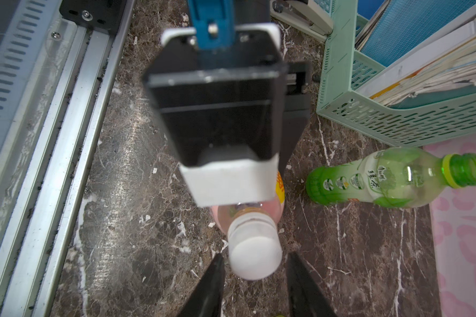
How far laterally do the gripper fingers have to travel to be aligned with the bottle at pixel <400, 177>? Right by 15 centimetres
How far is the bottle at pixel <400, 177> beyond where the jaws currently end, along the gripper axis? 10 centimetres
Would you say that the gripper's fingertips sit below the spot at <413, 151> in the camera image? Yes
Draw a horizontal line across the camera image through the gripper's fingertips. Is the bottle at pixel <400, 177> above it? Yes
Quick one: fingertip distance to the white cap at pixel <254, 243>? 1 centimetre
